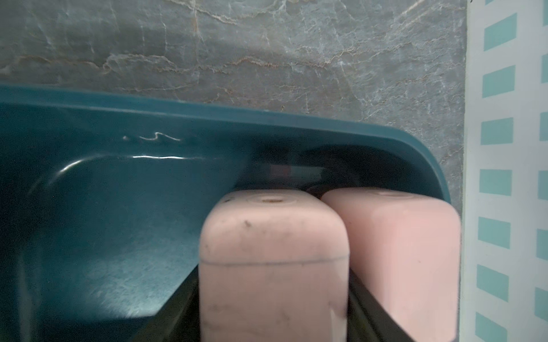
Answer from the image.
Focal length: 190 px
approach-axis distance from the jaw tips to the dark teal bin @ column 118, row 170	0.04 m
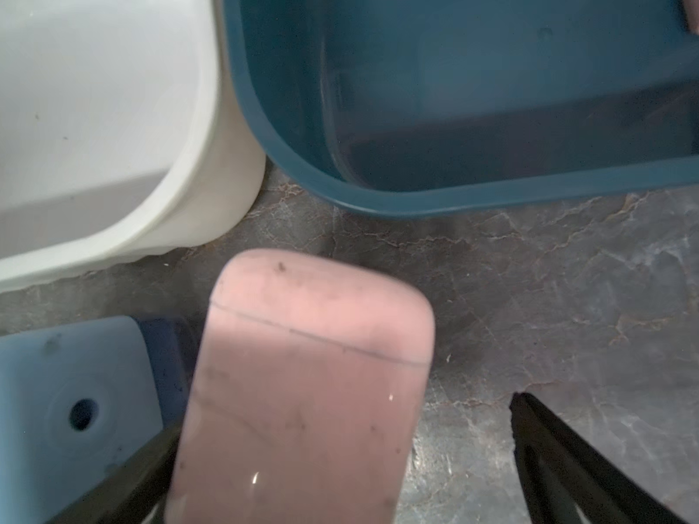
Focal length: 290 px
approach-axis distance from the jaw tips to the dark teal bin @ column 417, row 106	0.09 m
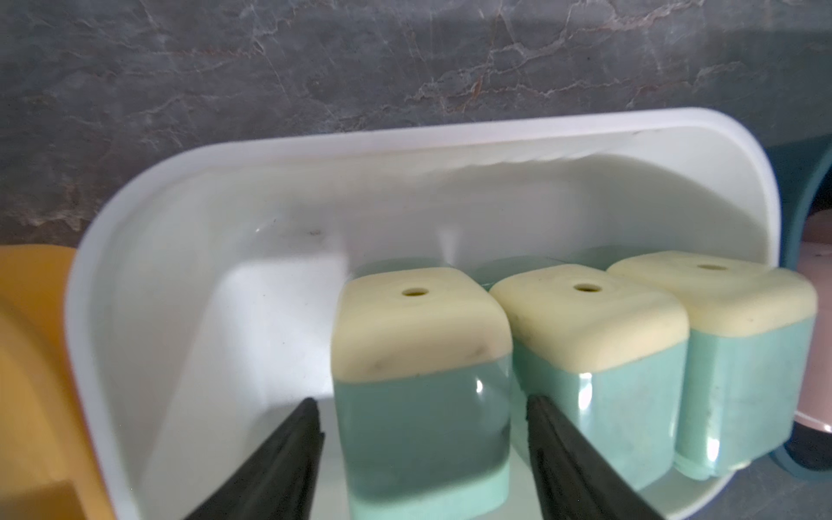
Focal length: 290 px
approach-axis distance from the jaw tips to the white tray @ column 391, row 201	0.08 m
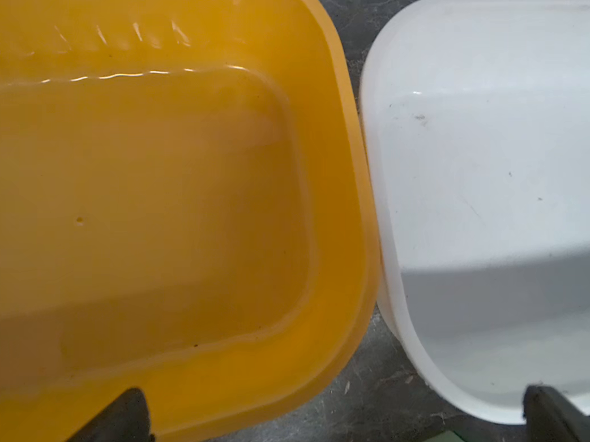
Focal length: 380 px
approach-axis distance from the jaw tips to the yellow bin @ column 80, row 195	0.10 m
